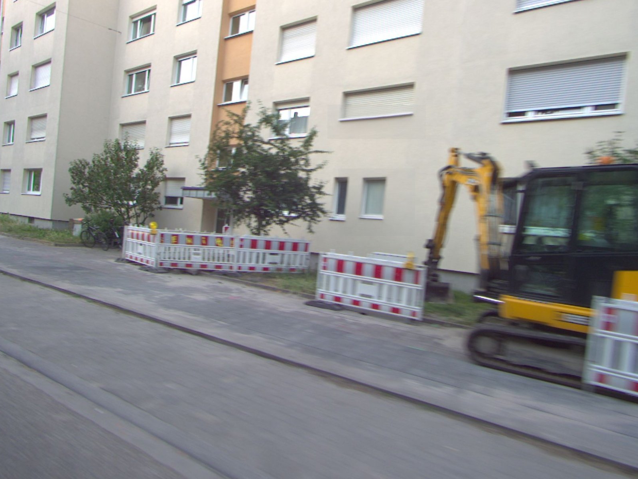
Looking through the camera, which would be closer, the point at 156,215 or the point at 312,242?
the point at 312,242

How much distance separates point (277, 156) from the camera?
1019 cm

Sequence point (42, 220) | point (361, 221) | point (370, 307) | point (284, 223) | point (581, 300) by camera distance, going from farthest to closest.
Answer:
point (42, 220) > point (361, 221) > point (284, 223) > point (370, 307) > point (581, 300)

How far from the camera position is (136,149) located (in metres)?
17.1

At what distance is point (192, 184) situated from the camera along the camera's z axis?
17.2 metres

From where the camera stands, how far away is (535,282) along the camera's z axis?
19.3 feet

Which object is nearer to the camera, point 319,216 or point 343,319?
point 343,319

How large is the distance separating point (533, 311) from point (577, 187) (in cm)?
154

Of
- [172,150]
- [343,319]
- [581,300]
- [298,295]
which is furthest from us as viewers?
[172,150]

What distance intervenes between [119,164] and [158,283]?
30.5 ft

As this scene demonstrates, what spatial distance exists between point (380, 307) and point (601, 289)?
11.7ft

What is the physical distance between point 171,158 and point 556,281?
54.7ft

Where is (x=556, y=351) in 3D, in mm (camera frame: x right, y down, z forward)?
(2922, 1328, 4983)

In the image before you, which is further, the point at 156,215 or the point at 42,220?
the point at 42,220

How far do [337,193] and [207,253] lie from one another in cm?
533

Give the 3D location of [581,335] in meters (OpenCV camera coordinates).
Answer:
(3.46, 1.23, 5.36)

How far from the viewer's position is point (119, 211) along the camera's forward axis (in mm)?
17002

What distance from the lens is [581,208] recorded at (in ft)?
16.2

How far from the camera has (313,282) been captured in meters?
10.2

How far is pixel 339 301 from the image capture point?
7950 mm

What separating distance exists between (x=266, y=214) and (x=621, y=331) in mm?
8878

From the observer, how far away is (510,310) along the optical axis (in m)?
5.24

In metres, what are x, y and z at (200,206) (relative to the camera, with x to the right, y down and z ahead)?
(-5.19, -1.38, 16.91)
